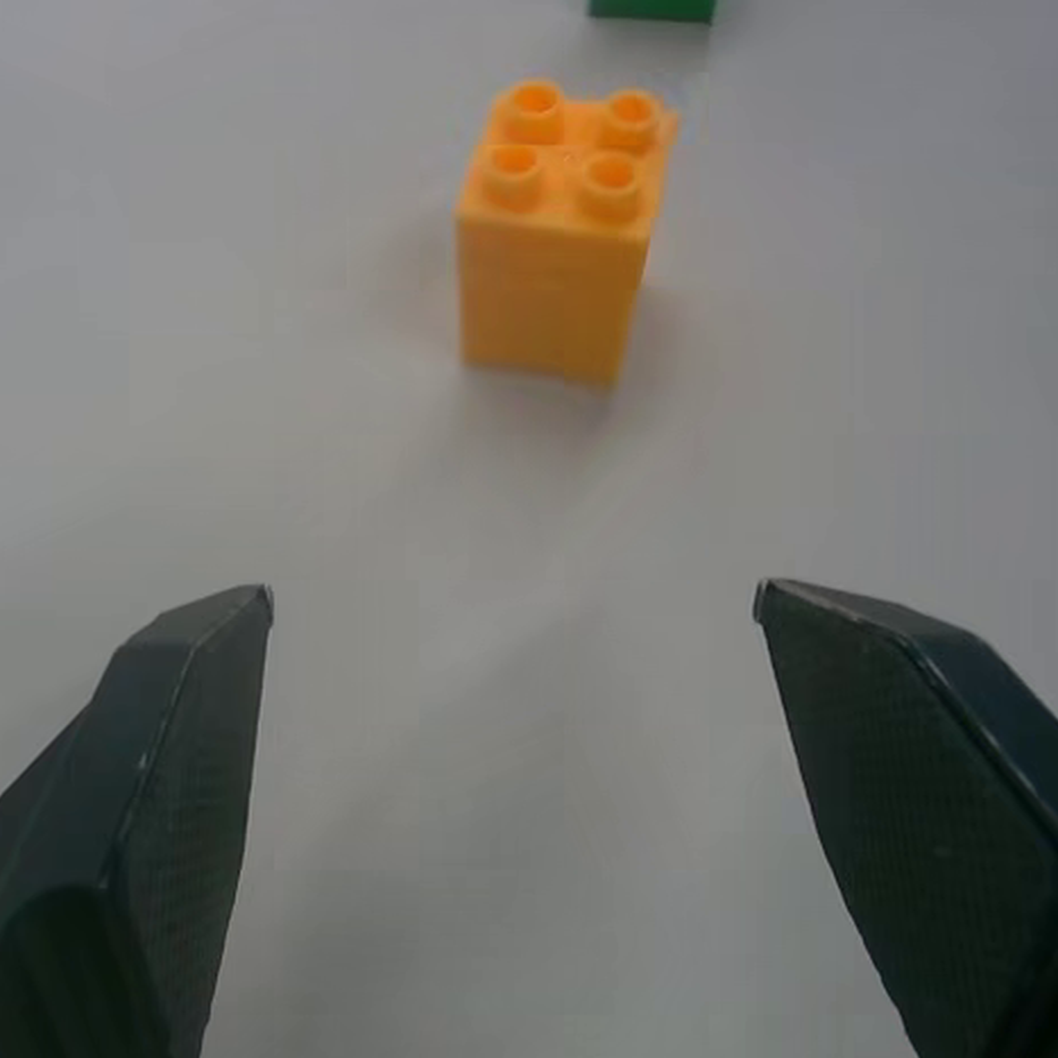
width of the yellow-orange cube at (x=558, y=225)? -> approx. 0.031 meters
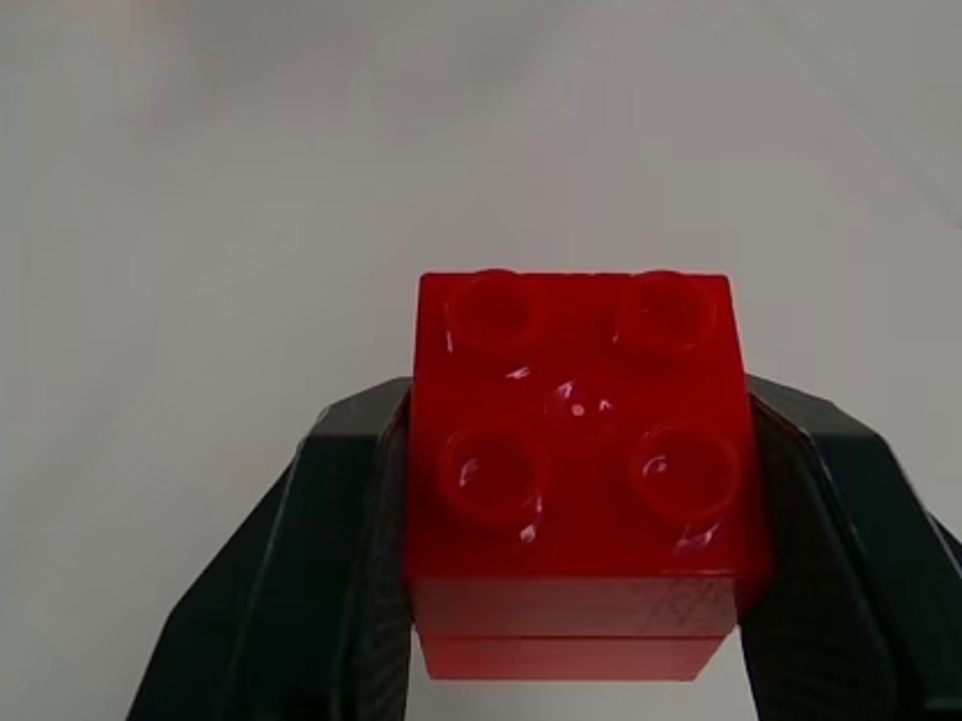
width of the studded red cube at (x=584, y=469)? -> approx. 0.031 meters
